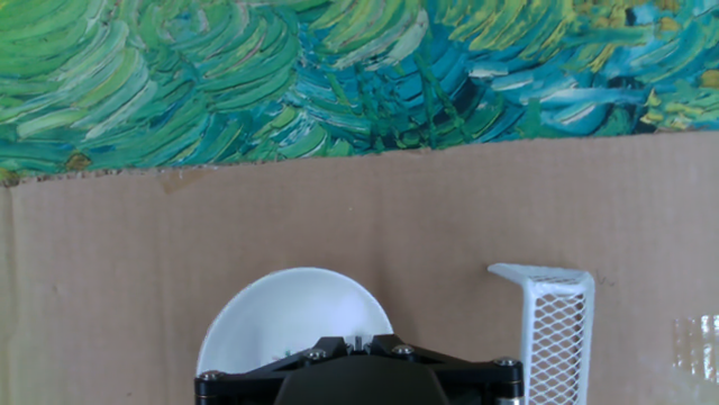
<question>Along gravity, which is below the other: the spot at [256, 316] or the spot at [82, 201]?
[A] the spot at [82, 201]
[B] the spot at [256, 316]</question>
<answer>A</answer>
